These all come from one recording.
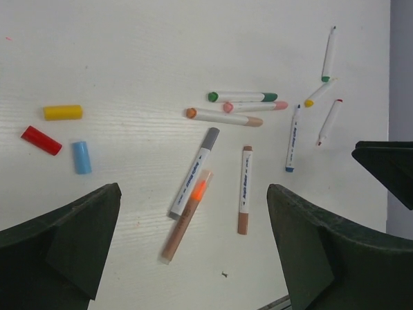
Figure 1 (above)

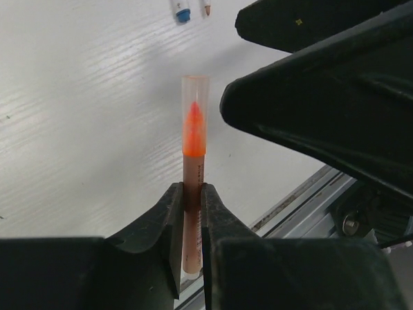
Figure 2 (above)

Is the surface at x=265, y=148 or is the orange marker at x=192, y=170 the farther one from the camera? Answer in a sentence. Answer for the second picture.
Of the surface at x=265, y=148 and the orange marker at x=192, y=170, the one with the larger depth is the surface at x=265, y=148.
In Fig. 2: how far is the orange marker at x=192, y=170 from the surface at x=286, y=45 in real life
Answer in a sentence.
The surface at x=286, y=45 and the orange marker at x=192, y=170 are 8.4 centimeters apart.
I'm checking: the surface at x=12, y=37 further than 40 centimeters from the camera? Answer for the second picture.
No.
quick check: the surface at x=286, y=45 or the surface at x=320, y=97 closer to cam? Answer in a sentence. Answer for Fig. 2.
Of the surface at x=286, y=45 and the surface at x=320, y=97, nearest the camera position is the surface at x=320, y=97.
